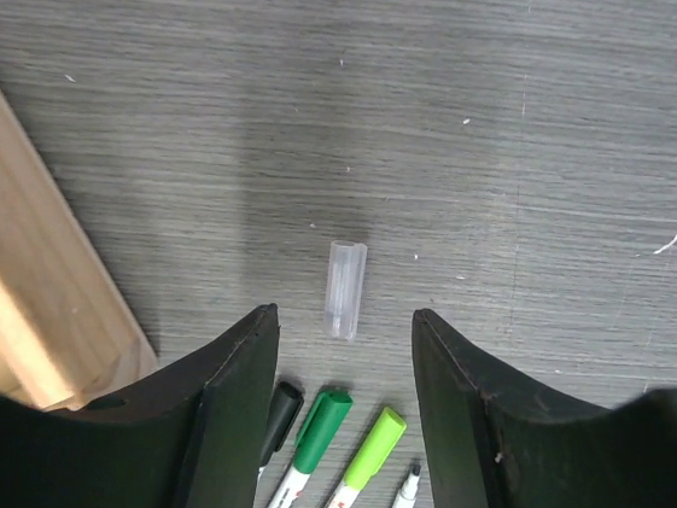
From the end effector fingertips to the pen at [387, 430] it is 8.6 centimeters.
